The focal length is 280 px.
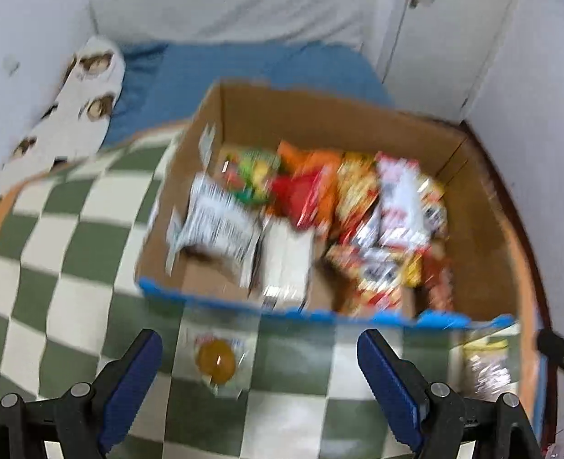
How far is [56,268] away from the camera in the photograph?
0.795 feet

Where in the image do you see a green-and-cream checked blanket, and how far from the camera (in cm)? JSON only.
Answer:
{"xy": [75, 271], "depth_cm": 24.5}

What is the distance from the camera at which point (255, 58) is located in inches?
45.16

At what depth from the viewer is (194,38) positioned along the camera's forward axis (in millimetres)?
1204

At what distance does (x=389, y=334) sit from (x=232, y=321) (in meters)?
0.17

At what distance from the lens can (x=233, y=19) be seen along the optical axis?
1.15 meters

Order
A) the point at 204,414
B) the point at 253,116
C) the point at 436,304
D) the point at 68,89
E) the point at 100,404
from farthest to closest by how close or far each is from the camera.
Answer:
the point at 68,89
the point at 253,116
the point at 436,304
the point at 204,414
the point at 100,404

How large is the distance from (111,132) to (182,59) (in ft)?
1.81

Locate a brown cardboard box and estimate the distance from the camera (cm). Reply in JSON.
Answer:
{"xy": [479, 237], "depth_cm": 26.9}

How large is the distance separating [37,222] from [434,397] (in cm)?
42.2

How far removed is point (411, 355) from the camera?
0.26 metres

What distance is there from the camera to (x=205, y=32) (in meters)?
1.19

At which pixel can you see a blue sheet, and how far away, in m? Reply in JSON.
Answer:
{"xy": [220, 68], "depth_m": 1.086}

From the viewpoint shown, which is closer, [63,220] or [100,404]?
[100,404]

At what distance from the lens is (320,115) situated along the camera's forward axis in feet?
1.02

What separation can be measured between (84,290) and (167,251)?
12.6 cm

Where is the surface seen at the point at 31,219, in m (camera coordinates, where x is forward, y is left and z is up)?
(0.264, 0.334, 0.023)

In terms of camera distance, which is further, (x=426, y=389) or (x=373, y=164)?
(x=373, y=164)

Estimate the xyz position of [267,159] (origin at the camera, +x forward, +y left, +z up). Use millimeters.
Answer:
(334, 17, 86)

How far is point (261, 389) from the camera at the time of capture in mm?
234
